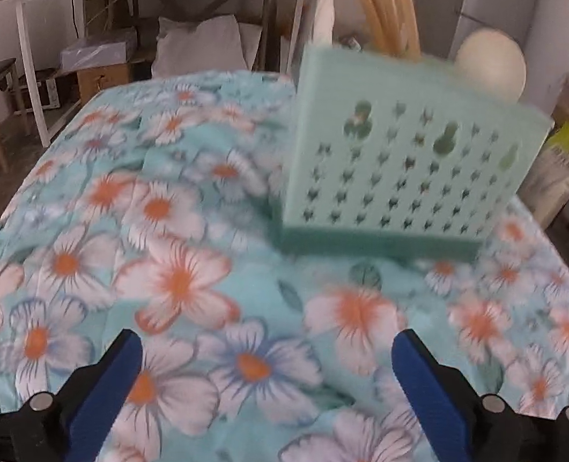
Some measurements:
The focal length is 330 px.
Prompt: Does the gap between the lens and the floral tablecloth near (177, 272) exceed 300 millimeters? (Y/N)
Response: N

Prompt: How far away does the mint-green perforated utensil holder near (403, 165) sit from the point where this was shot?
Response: 193 millimeters

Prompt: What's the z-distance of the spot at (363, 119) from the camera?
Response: 169 millimeters

